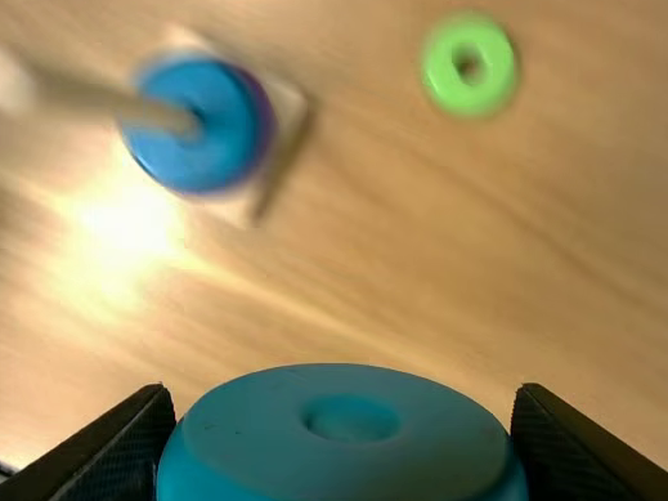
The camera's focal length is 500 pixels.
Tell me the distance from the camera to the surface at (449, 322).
31.7 cm

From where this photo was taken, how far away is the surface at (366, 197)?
30.6 cm

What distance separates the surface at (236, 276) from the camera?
31.7 cm

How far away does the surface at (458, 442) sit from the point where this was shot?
8.2 cm

